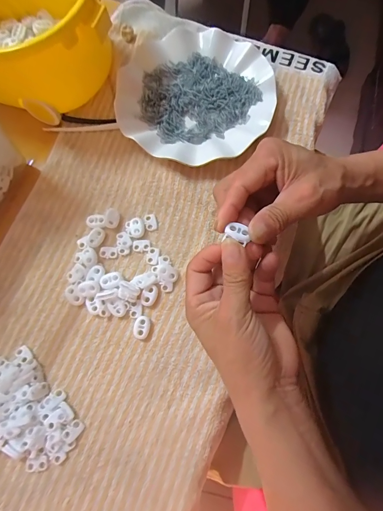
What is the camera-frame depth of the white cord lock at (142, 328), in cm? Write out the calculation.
Edge pixels: (141, 315), (141, 340)
True span across the line of sight ≈ 2.5 cm
Span in the image = 340 - 315 = 25 px
Focal length ≈ 310 px
Distance from the camera = focal length * true span / span in the image = 310 * 2.5 / 25 = 31.0 cm
